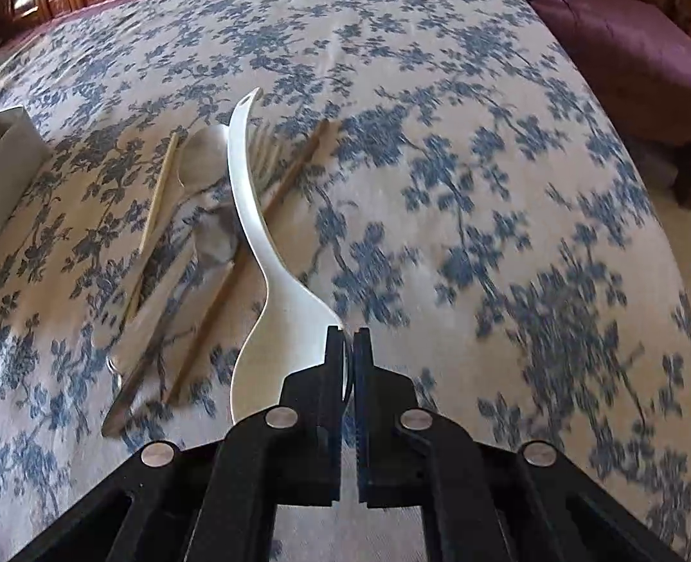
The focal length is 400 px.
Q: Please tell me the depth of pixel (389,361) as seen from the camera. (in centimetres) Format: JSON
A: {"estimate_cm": 17.5}
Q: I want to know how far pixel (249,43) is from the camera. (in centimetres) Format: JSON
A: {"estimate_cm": 35.3}
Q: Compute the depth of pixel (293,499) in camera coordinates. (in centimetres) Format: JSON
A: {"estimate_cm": 6.9}
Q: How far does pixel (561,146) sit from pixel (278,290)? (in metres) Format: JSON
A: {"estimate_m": 0.225}
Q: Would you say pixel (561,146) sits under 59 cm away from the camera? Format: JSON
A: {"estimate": true}
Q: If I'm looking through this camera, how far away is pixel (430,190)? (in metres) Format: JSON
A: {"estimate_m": 0.226}
